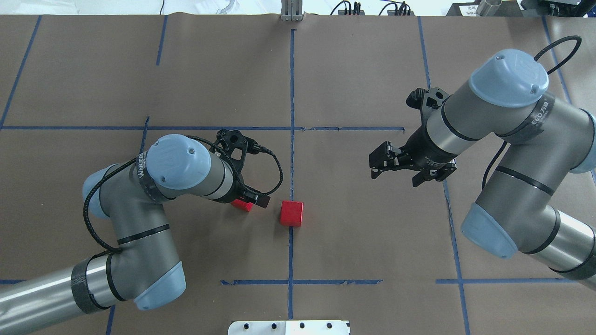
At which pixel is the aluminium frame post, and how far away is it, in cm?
(290, 10), 99.3 cm
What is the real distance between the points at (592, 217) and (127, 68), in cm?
132.7
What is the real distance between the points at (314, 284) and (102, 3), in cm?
123.9
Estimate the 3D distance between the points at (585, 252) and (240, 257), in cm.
62.7
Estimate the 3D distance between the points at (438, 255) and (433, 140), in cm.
40.0
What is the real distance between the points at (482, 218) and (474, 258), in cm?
40.6
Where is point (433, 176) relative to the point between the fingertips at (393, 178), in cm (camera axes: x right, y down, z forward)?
6.6, -0.7, -3.8
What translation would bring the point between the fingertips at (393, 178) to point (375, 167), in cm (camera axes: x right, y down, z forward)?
-5.2, -2.4, -6.1
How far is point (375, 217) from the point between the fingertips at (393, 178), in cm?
17.8
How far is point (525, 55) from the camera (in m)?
0.399
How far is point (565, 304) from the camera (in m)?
0.744
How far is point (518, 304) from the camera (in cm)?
74.1
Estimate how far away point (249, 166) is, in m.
0.857
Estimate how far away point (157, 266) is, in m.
0.473
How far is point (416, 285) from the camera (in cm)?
75.6
